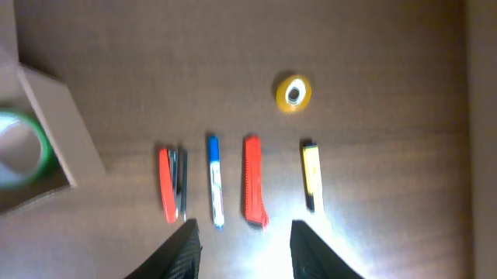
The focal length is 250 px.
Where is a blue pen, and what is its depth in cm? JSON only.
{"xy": [218, 213], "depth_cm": 38.8}
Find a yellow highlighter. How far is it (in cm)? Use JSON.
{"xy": [309, 149], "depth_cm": 41.6}
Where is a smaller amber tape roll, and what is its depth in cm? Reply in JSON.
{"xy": [293, 91], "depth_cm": 41.8}
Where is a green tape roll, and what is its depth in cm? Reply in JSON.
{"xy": [26, 150], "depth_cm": 33.9}
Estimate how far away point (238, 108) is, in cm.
40.3
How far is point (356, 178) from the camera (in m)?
0.45
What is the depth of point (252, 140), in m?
0.40
